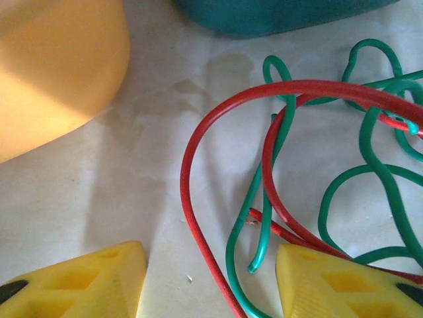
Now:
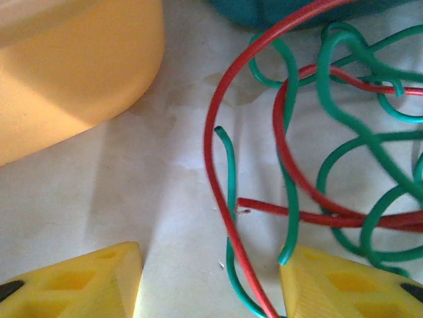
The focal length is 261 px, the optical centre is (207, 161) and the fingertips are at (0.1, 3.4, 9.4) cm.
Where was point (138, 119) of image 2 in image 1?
[103, 129]
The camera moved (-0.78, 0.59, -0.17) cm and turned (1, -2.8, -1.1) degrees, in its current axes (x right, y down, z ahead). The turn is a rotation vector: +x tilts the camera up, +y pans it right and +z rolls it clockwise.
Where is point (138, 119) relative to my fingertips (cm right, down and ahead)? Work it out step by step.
Match in image 1: (103, 129)
Lens distortion: small
With the camera's turn undone = (103, 129) rotated by (-1, 2.8, 1.1) degrees = (118, 132)
Shift in x = 118 - 138 = -20 px
Pixels from centre = 118 - 207 = -89 px
Depth = (focal length * move right - pixels from centre * move ahead) / shift = (261 * (-0.78) - (-89) * (-0.17)) / (-20) = (-203.58 - 15.13) / (-20) = -218.71 / (-20) = 10.9 cm
Right of the camera = (x - centre x) * depth / focal length = (138 - 207) * 10.9 / 261 = -2.9 cm
Down from the camera = (y - centre y) * depth / focal length = (119 - 161) * 10.9 / 261 = -1.8 cm
Offset = (right, down, depth) - fingertips = (-2.9, -1.8, 10.9) - (0.1, 3.4, 9.4) = (-3.0, -5.2, 1.5) cm
Is that point where the fingertips would close? no
